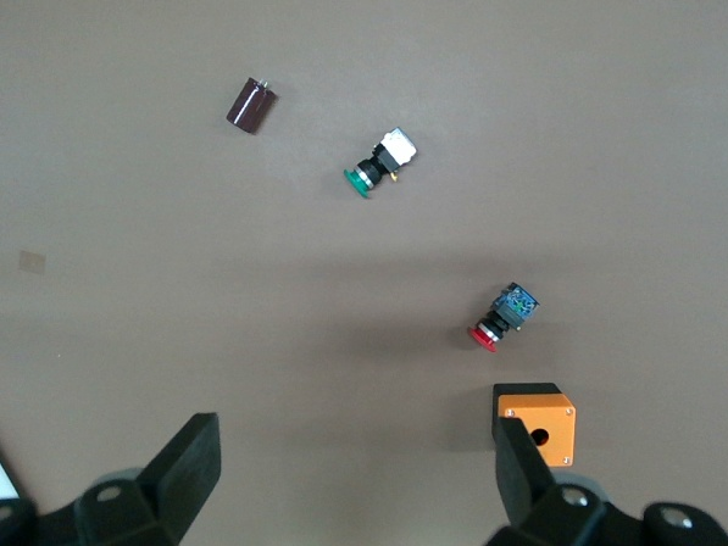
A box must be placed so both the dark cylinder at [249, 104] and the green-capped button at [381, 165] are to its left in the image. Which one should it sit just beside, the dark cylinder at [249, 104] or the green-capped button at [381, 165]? the green-capped button
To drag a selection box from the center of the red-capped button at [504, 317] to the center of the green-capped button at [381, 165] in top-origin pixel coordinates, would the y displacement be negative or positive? negative
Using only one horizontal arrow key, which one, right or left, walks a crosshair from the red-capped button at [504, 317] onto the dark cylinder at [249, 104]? left
